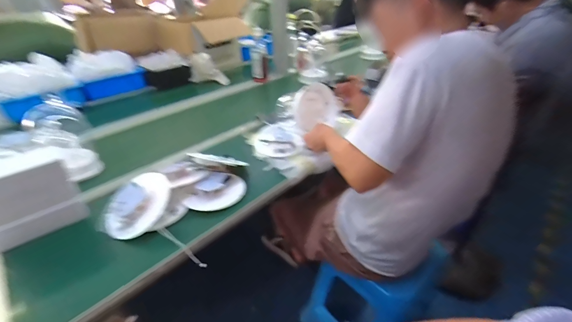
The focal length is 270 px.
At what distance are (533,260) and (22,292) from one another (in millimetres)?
1860

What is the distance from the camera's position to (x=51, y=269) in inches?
22.42

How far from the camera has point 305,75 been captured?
1.298 meters

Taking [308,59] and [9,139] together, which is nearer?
[9,139]

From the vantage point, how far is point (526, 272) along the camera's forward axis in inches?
50.69

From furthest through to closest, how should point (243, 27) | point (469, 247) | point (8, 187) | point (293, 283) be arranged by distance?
point (243, 27) > point (469, 247) > point (293, 283) > point (8, 187)

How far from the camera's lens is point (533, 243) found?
135.2 cm

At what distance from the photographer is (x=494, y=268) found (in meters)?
1.235

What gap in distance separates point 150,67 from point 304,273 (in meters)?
1.157

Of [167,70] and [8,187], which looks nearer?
[8,187]

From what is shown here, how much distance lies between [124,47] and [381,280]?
1725 mm

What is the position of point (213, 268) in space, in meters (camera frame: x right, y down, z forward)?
(-0.282, 0.419, 1.064)

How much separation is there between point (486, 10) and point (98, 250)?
4.646 ft

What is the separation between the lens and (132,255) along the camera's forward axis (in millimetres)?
649

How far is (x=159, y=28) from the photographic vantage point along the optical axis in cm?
154.6

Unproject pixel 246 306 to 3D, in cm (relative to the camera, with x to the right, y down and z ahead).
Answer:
(-14.8, 54.7, 102.4)

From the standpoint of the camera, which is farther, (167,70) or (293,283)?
(167,70)

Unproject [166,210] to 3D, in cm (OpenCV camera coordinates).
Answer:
(-26.6, 10.9, 60.5)

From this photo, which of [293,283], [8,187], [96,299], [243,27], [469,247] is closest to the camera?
[8,187]

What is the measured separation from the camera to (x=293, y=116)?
80.4 centimetres

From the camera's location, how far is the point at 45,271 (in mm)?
563

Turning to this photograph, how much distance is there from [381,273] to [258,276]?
519 mm

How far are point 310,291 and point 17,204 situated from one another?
88.4 centimetres
